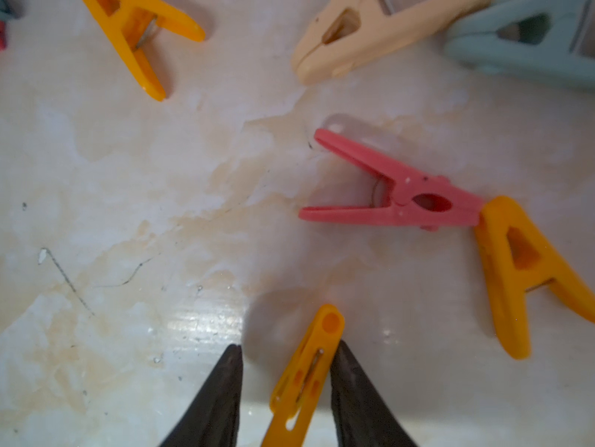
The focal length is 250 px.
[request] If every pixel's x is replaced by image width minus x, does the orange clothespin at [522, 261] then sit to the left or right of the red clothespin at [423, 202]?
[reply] left
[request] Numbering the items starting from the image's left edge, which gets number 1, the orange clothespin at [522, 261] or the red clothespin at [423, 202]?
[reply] the red clothespin
